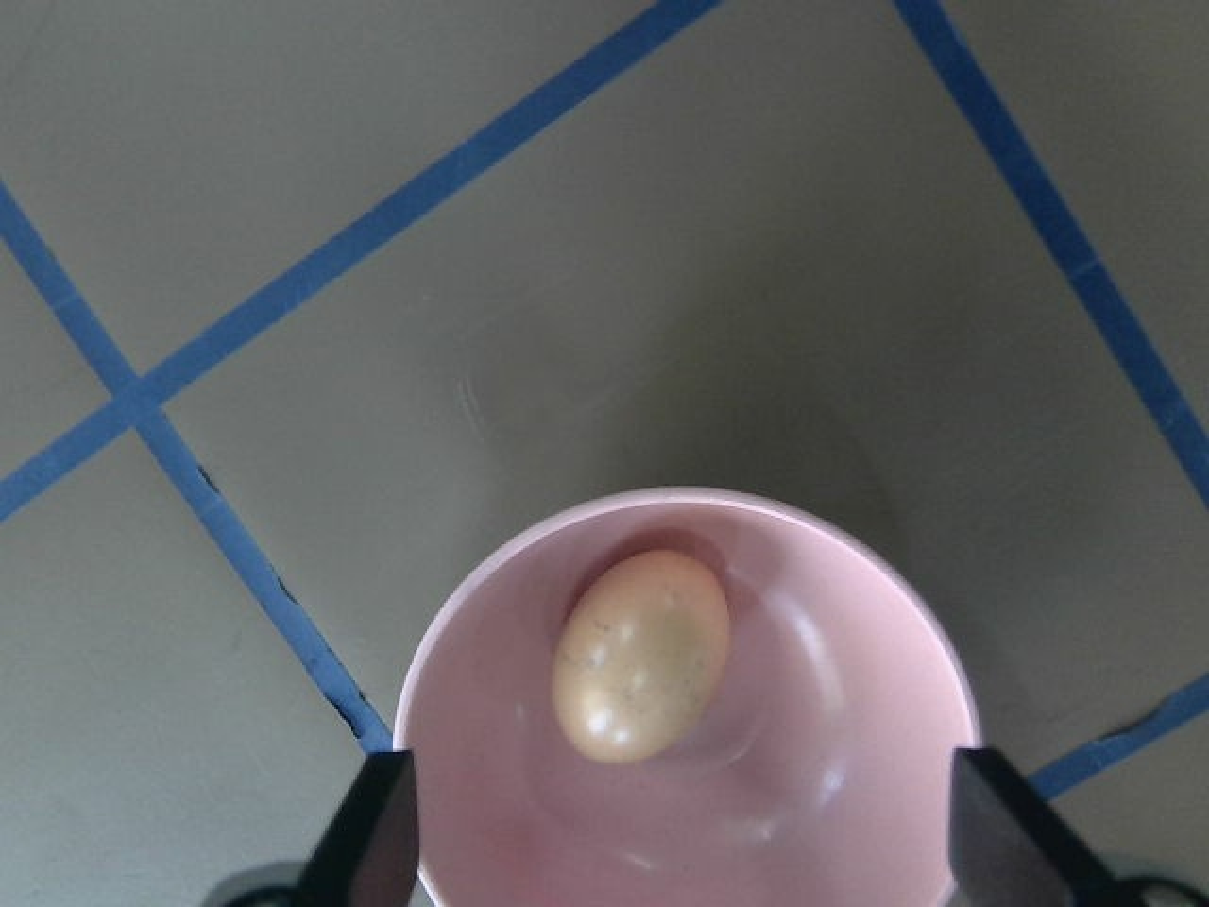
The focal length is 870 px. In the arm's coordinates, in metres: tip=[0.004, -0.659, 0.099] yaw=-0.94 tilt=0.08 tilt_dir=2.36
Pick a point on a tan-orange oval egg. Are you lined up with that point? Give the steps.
Tan-orange oval egg: at (643, 654)
Where the gripper would land: (677, 657)
Error right in the image ≈ -0.009 m
Error up in the image ≈ 0.001 m
Image right, in the arm's axes = (cos(yaw), sin(yaw)) = (cos(-0.94), sin(-0.94)) = (0.590, -0.808)
Image up, in the arm's axes = (-sin(yaw), cos(yaw)) = (0.808, 0.590)
Move = error right × image right + error up × image up = -0.009 × (0.590, -0.808) + 0.001 × (0.808, 0.590) = (-0.005, 0.008) m
Goal = tip + move = (0.004, -0.659) + (-0.005, 0.008) = (-0.001, -0.651) m
Distance to move = √((-0.005)² + 0.008²) = 0.009 m
Lined up (within 0.02 m)? 0.009 < 0.02, so yes
